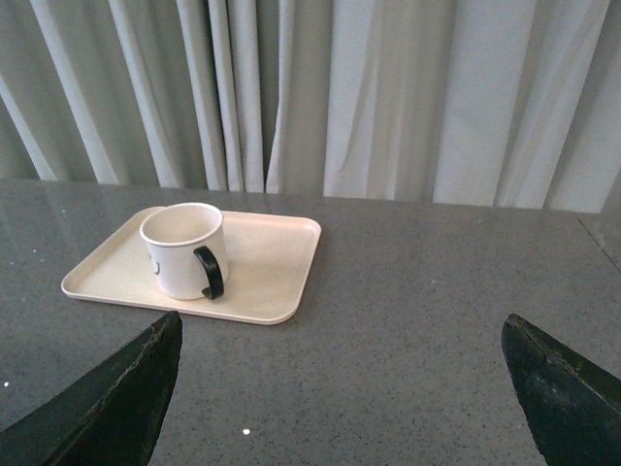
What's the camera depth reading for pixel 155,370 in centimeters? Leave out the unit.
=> 8.3
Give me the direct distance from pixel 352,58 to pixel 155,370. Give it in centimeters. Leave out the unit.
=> 53.3
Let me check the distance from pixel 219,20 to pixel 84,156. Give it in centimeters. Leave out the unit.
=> 38.1
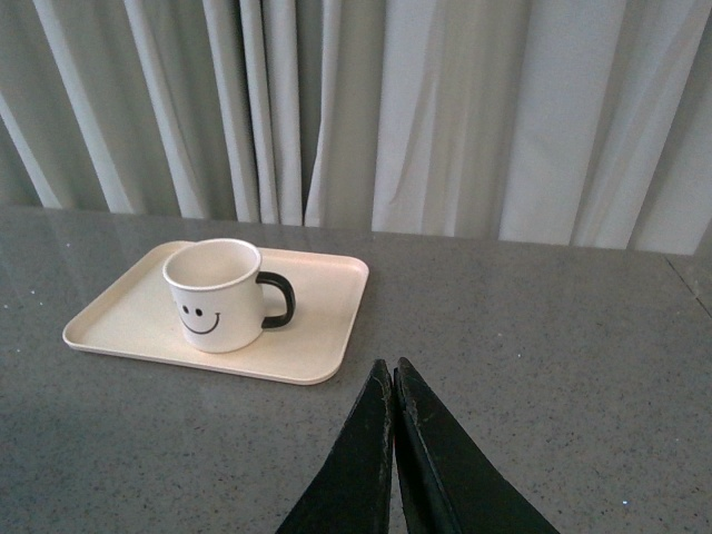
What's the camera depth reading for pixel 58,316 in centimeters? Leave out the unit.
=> 51.2
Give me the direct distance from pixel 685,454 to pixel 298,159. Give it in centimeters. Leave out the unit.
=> 54.6
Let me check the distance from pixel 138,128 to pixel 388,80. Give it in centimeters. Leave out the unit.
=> 41.0
